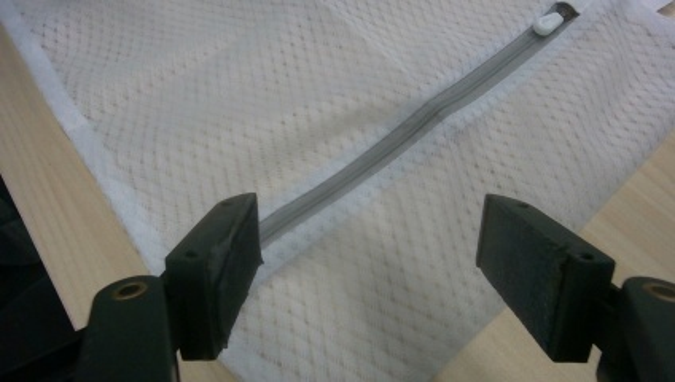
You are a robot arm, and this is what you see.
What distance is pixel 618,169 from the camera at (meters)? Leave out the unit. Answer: 0.164
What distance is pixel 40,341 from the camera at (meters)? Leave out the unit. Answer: 0.183
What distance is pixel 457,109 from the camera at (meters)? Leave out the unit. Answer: 0.178
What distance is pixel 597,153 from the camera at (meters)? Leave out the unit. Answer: 0.167
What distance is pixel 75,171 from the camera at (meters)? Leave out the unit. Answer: 0.173
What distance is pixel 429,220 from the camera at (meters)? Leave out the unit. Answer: 0.156
